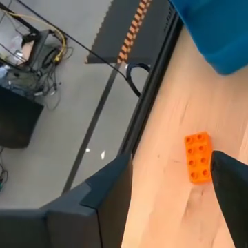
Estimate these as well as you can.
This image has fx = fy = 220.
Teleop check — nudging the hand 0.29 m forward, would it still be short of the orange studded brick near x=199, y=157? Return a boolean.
False

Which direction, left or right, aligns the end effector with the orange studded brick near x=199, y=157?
Right for the orange studded brick near x=199, y=157.

